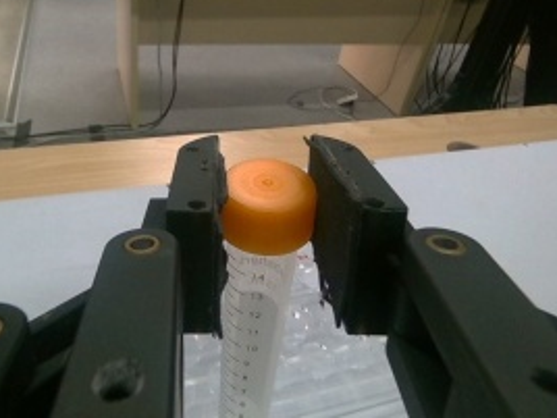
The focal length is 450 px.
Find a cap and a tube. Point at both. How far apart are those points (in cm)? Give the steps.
Cap: pixel (269, 192), depth ≈ 8.8 cm
Tube: pixel (252, 335), depth ≈ 10.8 cm
Gap across the image ≈ 3.6 cm
Depth gap = 10.8 - 8.8 = 2.0 cm
Total distance = √(gap across the image² + depth gap²) = √(3.6² + 2.0²) = 4.1 cm
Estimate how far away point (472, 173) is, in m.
0.436
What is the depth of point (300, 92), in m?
2.082
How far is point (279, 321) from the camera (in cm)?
10.6
